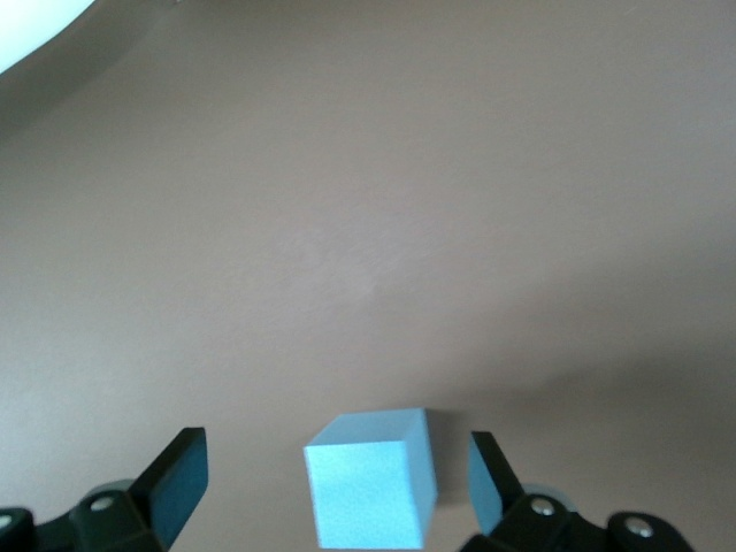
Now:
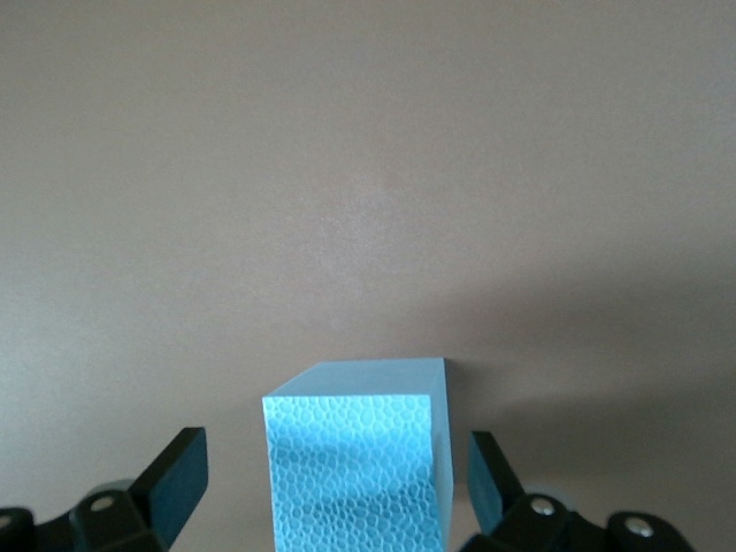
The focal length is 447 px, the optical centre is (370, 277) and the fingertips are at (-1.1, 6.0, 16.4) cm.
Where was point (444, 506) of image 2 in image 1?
[424, 518]
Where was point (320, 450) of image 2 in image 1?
[343, 478]
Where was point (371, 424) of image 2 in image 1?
[372, 460]
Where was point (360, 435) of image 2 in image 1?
[366, 467]
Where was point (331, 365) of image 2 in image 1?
[347, 417]
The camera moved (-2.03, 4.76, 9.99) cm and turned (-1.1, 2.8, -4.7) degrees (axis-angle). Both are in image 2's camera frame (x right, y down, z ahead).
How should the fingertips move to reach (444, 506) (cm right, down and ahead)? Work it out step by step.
Same point in image 1: (424, 518)
Lens distortion: small
Corrected for the turn = (424, 518) rotated by (1.1, -2.8, 4.7) degrees = (382, 509)
Shift in x = 382 - 444 = -62 px
Pixels from centre = 382 - 370 = 12 px
Depth = (focal length × move right - pixels from centre × move ahead) / shift = (447 × (-2.03) - 12 × 9.99) / (-62) = (-907.41 - 119.88) / (-62) = -1027.29 / (-62) = 16.6 cm
Right of the camera = (x - centre x) × depth / focal length = (444 - 370) × 16.6 / 447 = 2.7 cm
Down from the camera = (y - centre y) × depth / focal length = (506 - 277) × 16.6 / 447 = 8.5 cm
Offset = (right, down, depth) - fingertips = (2.7, 8.5, 16.6) - (-1.1, 6.0, 16.4) = (3.8, 2.5, 0.2) cm
Between the fingers? no
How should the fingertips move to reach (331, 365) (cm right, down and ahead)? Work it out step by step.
Same point in image 1: (347, 417)
Lens distortion: small
Corrected for the turn = (347, 417) rotated by (1.1, -2.8, 4.7) degrees = (314, 405)
Shift in y = 405 - 365 = 40 px
Pixels from centre = 405 - 277 = 128 px
Depth = (focal length × move down - pixels from centre × move ahead) / shift = (447 × 4.76 - 128 × 9.99) / 40 = (2127.72 - 1278.72) / 40 = 849 / 40 = 21.2 cm
Right of the camera = (x - centre x) × depth / focal length = (331 - 370) × 21.2 / 447 = -1.8 cm
Down from the camera = (y - centre y) × depth / focal length = (365 - 277) × 21.2 / 447 = 4.2 cm
Offset = (right, down, depth) - fingertips = (-1.8, 4.2, 21.2) - (-1.1, 6.0, 16.4) = (-0.7, -1.8, 4.8) cm
Between the fingers? no
